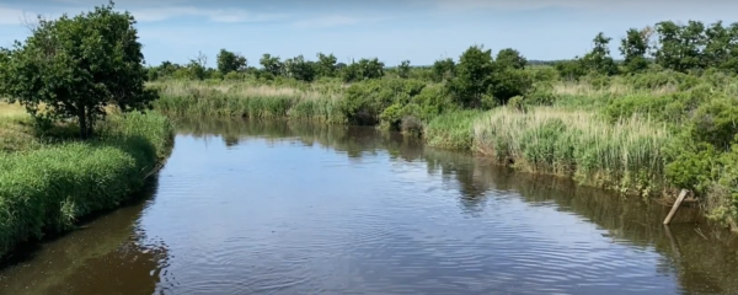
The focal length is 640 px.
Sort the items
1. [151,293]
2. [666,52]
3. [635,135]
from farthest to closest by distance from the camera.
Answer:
[666,52], [635,135], [151,293]

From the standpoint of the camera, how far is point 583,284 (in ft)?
33.1

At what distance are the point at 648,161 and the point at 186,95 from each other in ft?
116

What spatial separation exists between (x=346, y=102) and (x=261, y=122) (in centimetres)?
612

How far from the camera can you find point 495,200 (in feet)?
53.7

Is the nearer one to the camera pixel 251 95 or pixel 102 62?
pixel 102 62

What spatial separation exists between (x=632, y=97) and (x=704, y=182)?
7.83m

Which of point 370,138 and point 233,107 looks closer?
point 370,138

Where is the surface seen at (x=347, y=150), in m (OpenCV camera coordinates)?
(-0.90, 0.13, 26.52)

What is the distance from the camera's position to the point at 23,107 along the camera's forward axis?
20.5 meters

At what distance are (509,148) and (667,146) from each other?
6.95 m

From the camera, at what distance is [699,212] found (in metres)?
14.4

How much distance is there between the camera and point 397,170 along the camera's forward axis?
69.4 ft

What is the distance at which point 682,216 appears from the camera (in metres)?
14.3

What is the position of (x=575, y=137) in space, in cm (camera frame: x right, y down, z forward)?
(598, -30, 1847)

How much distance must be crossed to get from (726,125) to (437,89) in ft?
64.4

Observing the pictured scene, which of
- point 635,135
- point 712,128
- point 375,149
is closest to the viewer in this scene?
point 712,128

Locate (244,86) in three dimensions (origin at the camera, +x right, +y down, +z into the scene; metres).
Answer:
(-9.25, -4.51, 47.19)

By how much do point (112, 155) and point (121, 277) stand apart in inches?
223

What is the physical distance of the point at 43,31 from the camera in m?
17.2

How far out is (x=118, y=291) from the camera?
9742mm

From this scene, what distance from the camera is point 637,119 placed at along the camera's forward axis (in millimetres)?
18344
